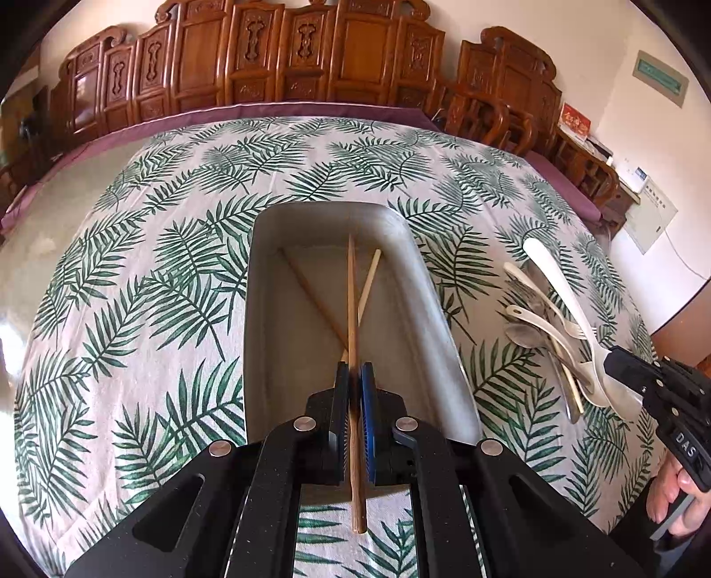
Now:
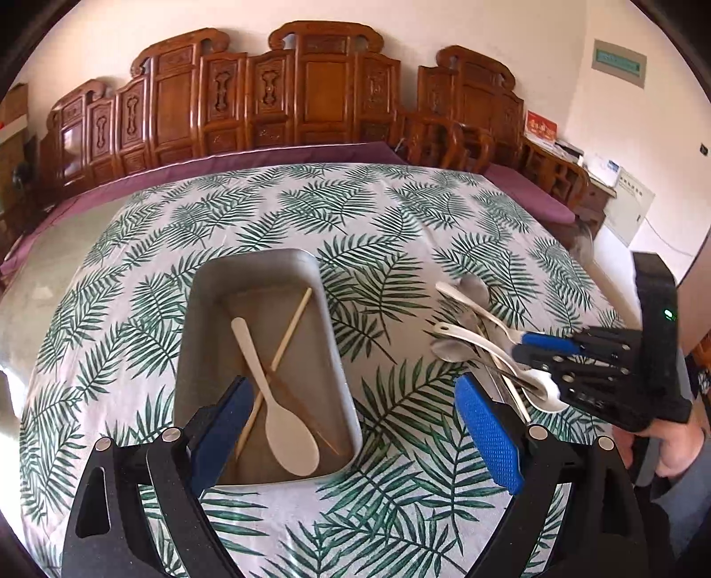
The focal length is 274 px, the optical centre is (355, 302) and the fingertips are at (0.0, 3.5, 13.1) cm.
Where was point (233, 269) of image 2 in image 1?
[298, 219]
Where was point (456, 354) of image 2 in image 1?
[527, 340]
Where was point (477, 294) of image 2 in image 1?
[540, 280]
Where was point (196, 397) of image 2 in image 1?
[263, 375]
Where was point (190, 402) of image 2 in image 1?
[257, 382]
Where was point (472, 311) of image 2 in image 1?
[539, 297]
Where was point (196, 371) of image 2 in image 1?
[261, 342]
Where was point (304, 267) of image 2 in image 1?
[384, 225]
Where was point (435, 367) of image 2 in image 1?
[509, 351]
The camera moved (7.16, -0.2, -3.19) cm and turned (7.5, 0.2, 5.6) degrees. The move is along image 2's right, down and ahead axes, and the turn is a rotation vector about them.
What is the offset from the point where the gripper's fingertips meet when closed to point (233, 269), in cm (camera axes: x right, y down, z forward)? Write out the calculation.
In image 1: (298, 219)
Lens distortion: too large to triangulate
Depth ≈ 25.8 cm
Right of the camera ≈ -12.3 cm
Down from the camera ≈ -3.4 cm
Offset = (right, down, depth) − fingertips = (-12.3, -3.4, 25.8) − (0.0, 3.5, 13.1) = (-12.3, -6.9, 12.7) cm
Would the fingertips close on that exact spot? no
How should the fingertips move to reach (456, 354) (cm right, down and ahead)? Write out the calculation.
In image 1: (527, 340)
Lens distortion: too large to triangulate
Depth ≈ 25.6 cm
Right of the camera ≈ 10.1 cm
Down from the camera ≈ 5.2 cm
Offset = (right, down, depth) − fingertips = (10.1, 5.2, 25.6) − (0.0, 3.5, 13.1) = (10.1, 1.7, 12.5) cm
Would the fingertips close on that exact spot? no
